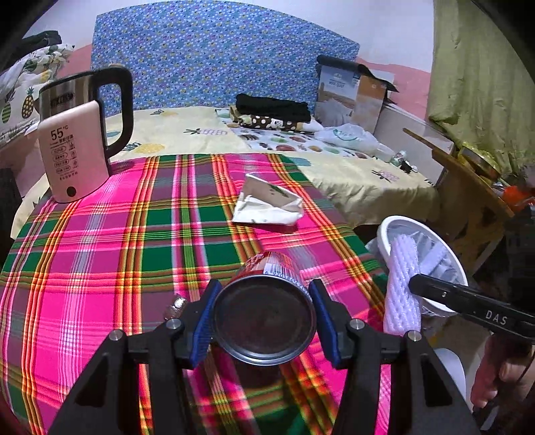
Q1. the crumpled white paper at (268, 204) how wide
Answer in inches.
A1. Something like 2.2 in.

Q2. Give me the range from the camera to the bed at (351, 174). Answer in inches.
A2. Roughly 28.5 in.

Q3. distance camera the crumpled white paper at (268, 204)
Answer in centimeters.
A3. Around 28.7 cm.

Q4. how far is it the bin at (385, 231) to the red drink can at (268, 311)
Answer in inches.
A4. About 12.1 in.

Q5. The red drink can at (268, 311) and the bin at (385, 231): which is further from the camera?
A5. I think the bin.

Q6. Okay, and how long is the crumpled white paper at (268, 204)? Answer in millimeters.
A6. It comes to about 90 mm.

